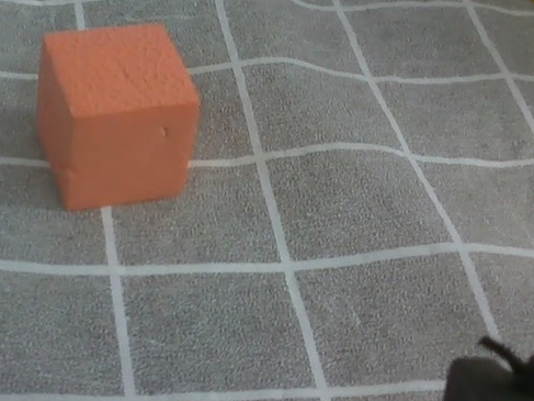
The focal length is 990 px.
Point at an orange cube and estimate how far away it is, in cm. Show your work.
Position in the image: (116, 91)
Edge pixels: (108, 28), (127, 203)
Size in pixels = √((127 − 108)² + (203 − 28)²) = 176 px
Actual size ≈ 4.8 cm
Depth = focal length × actual size / size in pixels = 990 × 4.8 / 176 = 27.0 cm
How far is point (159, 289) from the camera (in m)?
0.253
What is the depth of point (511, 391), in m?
0.105
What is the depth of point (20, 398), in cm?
22.5
